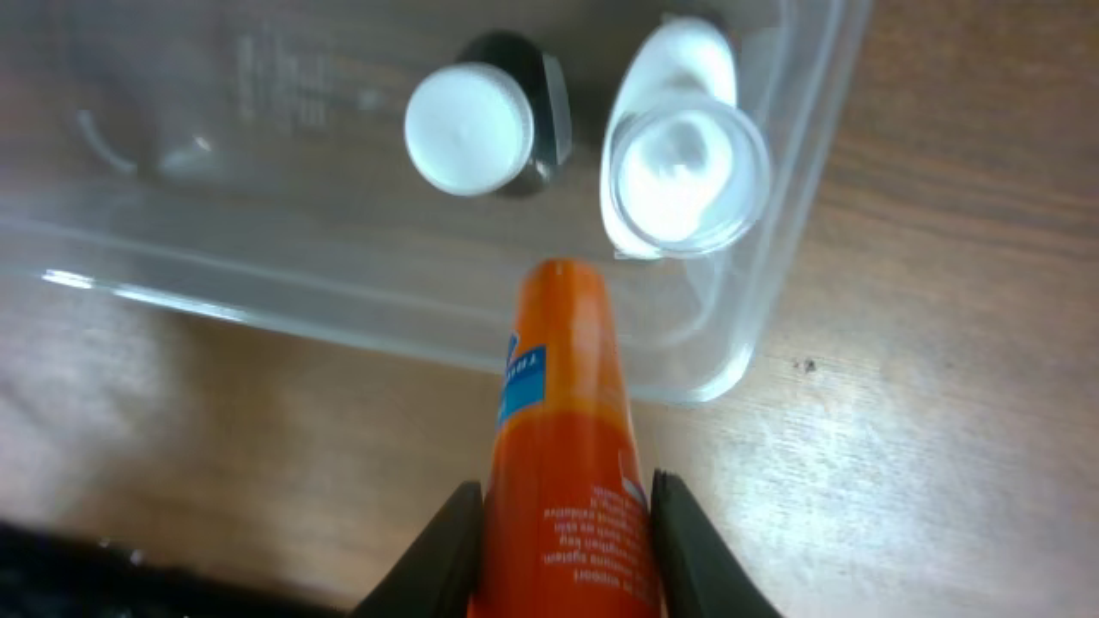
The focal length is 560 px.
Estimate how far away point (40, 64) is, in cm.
25.9
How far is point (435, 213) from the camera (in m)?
0.263
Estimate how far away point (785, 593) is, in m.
0.323
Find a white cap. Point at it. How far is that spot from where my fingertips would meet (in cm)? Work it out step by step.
Where the fingertips would meet: at (543, 511), depth: about 9.5 cm
White cap: at (467, 114), depth: about 13.1 cm
Ahead = object depth - fingertip depth = 13.1 - 9.5 = 3.6 cm
Right of the fingertips: about -1.8 cm
Down from the fingertips: about -8.0 cm
Distance = sqrt(ahead^2 + right^2 + down^2) = sqrt(3.6^2 + (-1.8)^2 + (-8.0)^2) = 9.0 cm
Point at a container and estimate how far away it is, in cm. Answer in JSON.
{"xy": [215, 194], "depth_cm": 27.3}
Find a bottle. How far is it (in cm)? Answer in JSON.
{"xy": [567, 555], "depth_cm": 7.4}
